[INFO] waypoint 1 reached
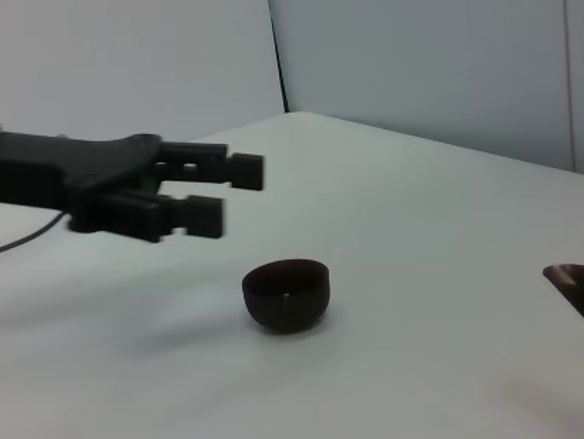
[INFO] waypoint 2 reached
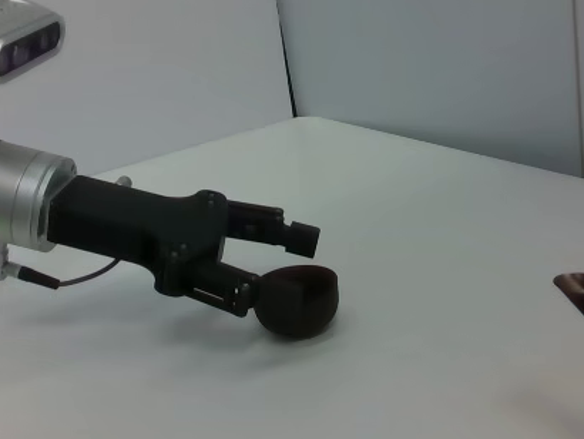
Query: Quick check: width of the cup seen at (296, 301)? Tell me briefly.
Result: Probably around 0.048 metres.
